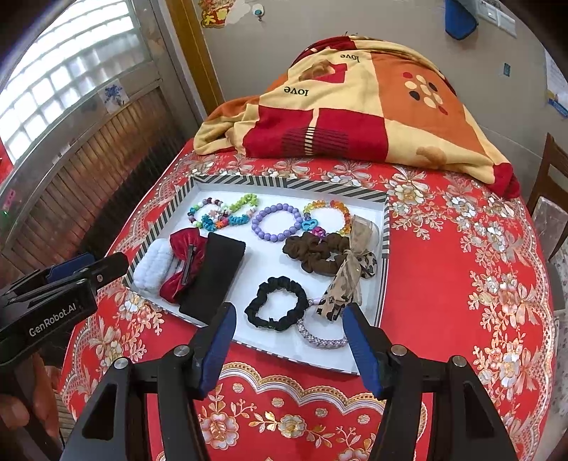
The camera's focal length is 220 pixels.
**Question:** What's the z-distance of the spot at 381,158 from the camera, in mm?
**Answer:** Roughly 339 mm

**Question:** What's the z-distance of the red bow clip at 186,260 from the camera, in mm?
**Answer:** Roughly 262 mm

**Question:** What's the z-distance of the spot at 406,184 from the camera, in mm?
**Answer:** Roughly 317 mm

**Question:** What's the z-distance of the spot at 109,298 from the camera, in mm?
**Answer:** Roughly 286 mm

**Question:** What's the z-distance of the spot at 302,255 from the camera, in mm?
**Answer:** Roughly 248 mm

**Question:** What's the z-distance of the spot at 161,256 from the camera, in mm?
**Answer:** Roughly 268 mm

